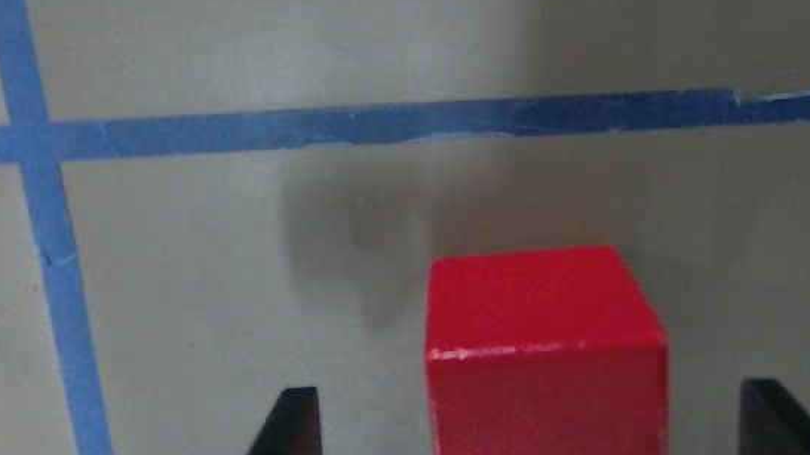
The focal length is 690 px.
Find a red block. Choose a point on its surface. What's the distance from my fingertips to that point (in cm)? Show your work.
Where the fingertips would meet: pixel (524, 398), depth ≈ 16.0 cm
Red block: pixel (548, 357), depth ≈ 13.6 cm
Ahead = object depth − fingertip depth = 13.6 − 16.0 = -2.4 cm
Right of the fingertips ≈ 0.3 cm
Down from the fingertips ≈ -1.7 cm
Straight-line distance = √(ahead² + right² + down²) = √((-2.4)² + 0.3² + (-1.7)²) = 3.0 cm
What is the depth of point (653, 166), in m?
0.178
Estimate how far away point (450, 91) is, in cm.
17.2
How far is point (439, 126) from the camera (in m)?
0.174
